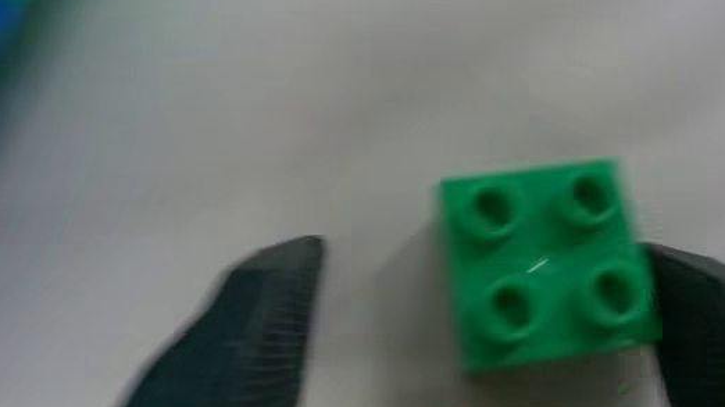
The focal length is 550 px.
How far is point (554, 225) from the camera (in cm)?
9.4
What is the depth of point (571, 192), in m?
0.094
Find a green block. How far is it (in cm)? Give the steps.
Pixel: (549, 271)
Opposite edges: (450, 276), (640, 249)
Size in the image = √((640 - 450)² + (276 - 249)²) = 192 px
Actual size ≈ 3.2 cm
Depth = focal length × actual size / size in the image = 550 × 3.2 / 192 = 9.2 cm
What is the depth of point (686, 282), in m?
0.090
